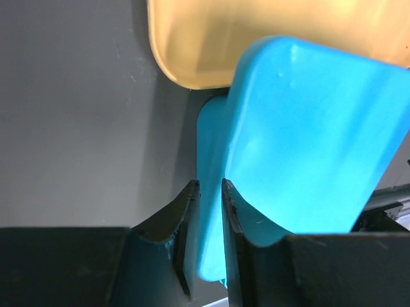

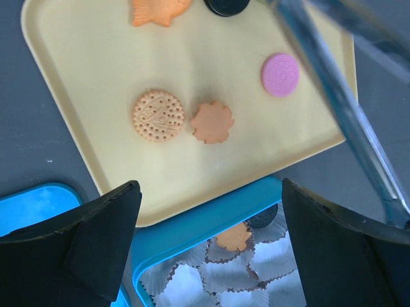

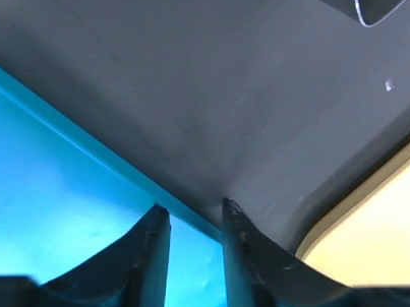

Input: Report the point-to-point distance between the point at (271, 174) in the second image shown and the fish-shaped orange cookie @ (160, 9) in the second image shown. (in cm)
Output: 20.9 centimeters or so.
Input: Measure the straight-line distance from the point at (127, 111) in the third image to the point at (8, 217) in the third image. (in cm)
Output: About 5.8 centimeters, straight-line.
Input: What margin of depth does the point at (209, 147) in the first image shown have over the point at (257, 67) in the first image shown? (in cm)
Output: Approximately 5.4 centimeters.
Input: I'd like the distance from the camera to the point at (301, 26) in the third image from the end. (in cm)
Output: Depth: 19.7 centimeters.
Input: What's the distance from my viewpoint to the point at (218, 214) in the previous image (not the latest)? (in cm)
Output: Roughly 24.6 centimeters.
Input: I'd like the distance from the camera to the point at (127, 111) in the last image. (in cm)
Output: Looks like 12.5 centimeters.
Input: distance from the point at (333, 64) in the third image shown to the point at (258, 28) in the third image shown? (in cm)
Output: roughly 3.0 centimeters
